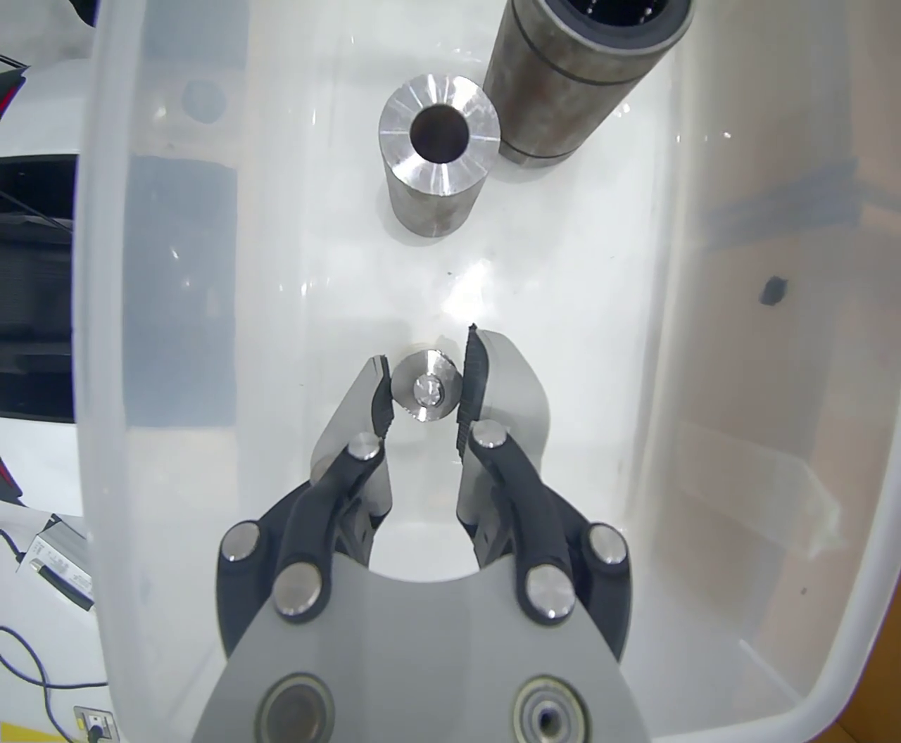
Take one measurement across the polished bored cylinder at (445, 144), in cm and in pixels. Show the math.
Real size: about 3.8 cm
Endpoints: (382, 157), (500, 134)
Size in pixels = sqrt((500 - 382)^2 + (157 - 134)^2) = 120 px
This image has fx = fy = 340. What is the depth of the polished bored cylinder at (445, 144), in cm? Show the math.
Depth = focal length * real size / size in pixels = 340 * 3.8 / 120 = 10.8 cm
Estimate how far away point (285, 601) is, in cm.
5.4
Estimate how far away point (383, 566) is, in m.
0.172
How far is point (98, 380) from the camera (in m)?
0.061
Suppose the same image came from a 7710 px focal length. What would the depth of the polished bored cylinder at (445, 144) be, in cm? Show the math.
Depth = focal length * real size / size in pixels = 7710 * 3.8 / 120 = 244.2 cm
